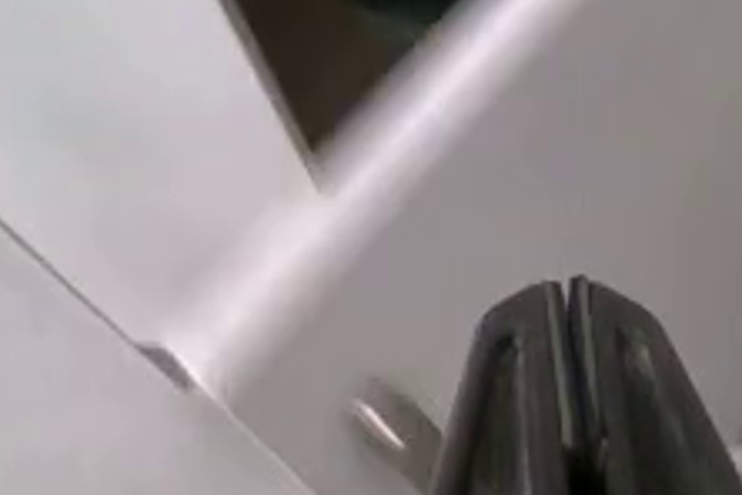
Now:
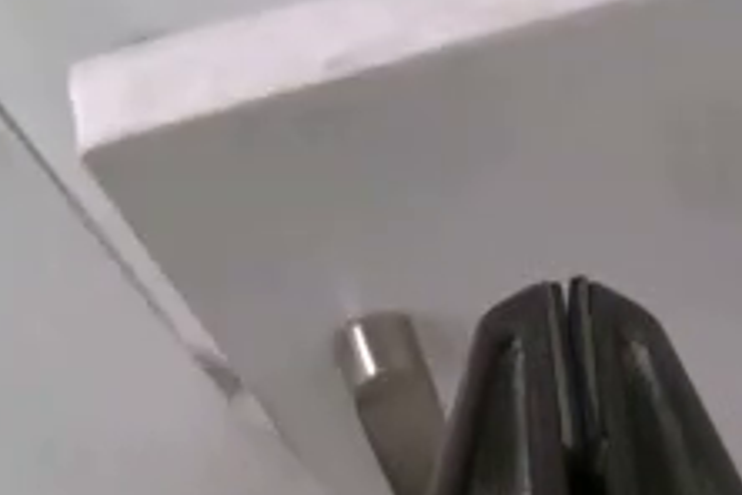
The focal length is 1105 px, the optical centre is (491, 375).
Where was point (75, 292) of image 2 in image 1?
[29, 327]
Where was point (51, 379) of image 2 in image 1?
[22, 407]
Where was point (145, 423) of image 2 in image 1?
[113, 428]
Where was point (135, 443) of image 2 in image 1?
[108, 447]
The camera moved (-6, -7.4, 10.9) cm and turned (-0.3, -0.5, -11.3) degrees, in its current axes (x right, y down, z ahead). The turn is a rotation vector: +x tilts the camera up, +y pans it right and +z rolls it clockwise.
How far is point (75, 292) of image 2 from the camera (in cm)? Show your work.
Same point in image 1: (29, 327)
Lens distortion: small
Without the rotation = (29, 327) rotated by (0.3, 0.5, 11.3) degrees = (59, 233)
Disparity in y = 233 − 292 = -59 px
Pixels from centre = 233 − 375 = -142 px
Depth = (focal length × move down − pixels from centre × move ahead) / disparity = (1105 × (-7.4) − (-142) × 10.9) / (-59) = (-8177 − (-1547.8)) / (-59) = -6629.2 / (-59) = 112.4 cm
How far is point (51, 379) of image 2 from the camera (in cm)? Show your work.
Same point in image 1: (22, 407)
Lens distortion: small
Without the rotation = (22, 407) rotated by (0.3, 0.5, 11.3) degrees = (37, 310)
Disparity in y = 310 − 379 = -69 px
Pixels from centre = 310 − 375 = -65 px
Depth = (focal length × move down − pixels from centre × move ahead) / disparity = (1105 × (-7.4) − (-65) × 10.9) / (-69) = (-8177 − (-708.5)) / (-69) = -7468.5 / (-69) = 108.2 cm
